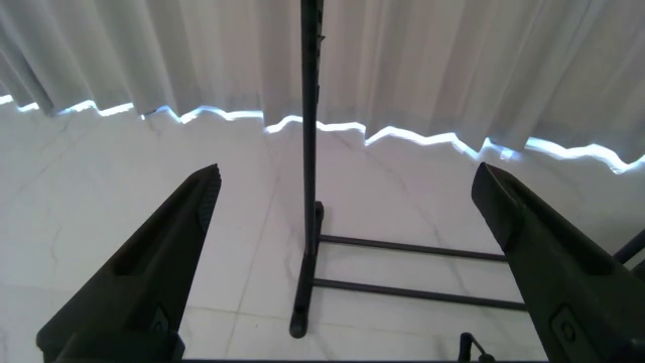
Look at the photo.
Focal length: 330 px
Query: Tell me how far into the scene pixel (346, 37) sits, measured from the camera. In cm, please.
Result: 115.9
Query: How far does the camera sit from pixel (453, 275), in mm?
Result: 907
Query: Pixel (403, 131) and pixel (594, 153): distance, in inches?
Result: 31.0
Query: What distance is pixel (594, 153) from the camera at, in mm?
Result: 1341
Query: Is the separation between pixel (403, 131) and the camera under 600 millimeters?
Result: no
